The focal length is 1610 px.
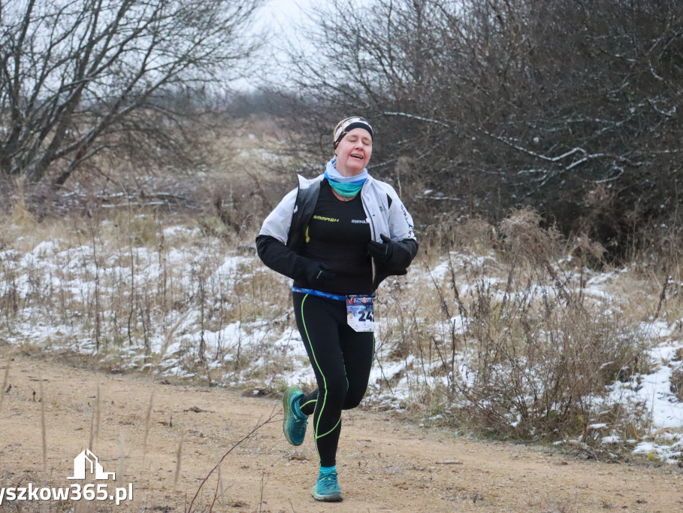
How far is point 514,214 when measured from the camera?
55.4 ft

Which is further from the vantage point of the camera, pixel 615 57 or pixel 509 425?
pixel 615 57

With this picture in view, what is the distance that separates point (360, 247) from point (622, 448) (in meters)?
3.71

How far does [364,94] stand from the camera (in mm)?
30951

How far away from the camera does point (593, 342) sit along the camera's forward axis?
12596 millimetres

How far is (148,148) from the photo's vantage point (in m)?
41.0

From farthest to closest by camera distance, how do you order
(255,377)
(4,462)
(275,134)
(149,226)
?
(275,134) > (149,226) > (255,377) > (4,462)

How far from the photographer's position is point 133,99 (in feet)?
131

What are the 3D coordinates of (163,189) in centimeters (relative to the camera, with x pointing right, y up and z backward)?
(-430, 162, -3903)

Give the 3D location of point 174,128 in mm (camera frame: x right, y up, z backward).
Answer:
(-4299, 3302, -41655)

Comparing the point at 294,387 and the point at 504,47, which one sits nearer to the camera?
the point at 294,387

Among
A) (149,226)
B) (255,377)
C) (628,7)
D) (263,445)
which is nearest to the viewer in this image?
(263,445)

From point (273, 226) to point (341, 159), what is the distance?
0.56m

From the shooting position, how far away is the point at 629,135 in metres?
22.6

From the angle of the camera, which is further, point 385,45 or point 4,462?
point 385,45

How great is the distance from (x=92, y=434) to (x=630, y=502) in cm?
430

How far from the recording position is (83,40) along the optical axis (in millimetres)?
37917

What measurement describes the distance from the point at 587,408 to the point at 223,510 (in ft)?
17.5

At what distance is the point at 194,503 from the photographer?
8.04 metres

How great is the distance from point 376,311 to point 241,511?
9911mm

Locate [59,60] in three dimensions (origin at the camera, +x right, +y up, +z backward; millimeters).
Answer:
(-6554, 4553, -37608)

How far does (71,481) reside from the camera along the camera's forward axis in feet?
27.3

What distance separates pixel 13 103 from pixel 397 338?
2344cm
